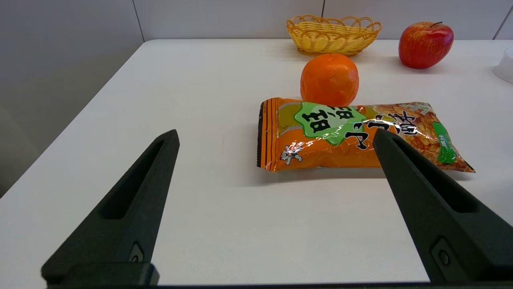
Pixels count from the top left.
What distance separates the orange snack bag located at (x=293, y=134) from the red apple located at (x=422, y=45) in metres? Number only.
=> 0.343
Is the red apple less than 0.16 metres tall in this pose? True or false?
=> True
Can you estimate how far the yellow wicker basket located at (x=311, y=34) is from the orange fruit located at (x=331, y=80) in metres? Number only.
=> 0.207
